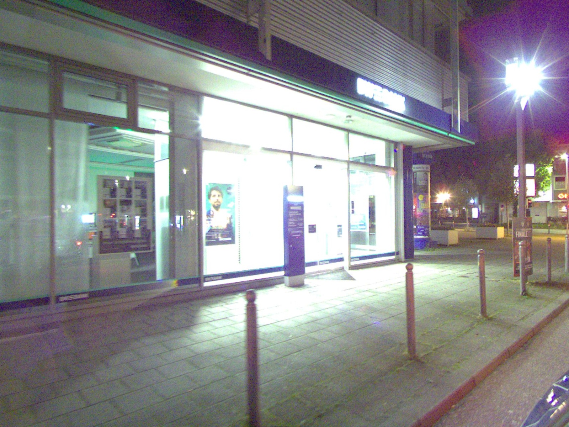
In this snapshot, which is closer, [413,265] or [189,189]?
[189,189]

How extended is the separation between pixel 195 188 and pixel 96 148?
18.9ft

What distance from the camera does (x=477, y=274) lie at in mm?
8181

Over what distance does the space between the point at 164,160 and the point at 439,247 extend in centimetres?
1202

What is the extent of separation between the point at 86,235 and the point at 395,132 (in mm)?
7699

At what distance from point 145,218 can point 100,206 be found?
73cm

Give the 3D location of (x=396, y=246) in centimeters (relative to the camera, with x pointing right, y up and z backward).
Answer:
(329, -94, -1044)

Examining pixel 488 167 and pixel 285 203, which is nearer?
pixel 285 203

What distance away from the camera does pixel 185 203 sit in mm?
6231

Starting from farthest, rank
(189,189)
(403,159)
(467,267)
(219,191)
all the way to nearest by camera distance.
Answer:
(403,159)
(467,267)
(219,191)
(189,189)

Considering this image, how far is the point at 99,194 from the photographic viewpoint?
543cm

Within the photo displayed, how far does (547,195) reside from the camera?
4697 centimetres

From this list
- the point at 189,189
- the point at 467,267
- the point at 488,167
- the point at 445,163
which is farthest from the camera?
the point at 445,163

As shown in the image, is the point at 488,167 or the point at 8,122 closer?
the point at 8,122

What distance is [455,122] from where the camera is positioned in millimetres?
9287

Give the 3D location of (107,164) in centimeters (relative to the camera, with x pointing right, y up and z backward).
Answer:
(-641, 171, -1266)

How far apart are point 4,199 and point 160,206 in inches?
103

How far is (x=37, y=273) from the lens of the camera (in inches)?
199

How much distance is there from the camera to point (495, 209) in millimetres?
56977

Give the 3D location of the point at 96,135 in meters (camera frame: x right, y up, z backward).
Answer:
(-4.47, 1.79, -8.32)

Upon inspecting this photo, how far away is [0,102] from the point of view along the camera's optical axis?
4763 millimetres

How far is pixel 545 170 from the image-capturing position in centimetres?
4237

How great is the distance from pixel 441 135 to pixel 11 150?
935cm
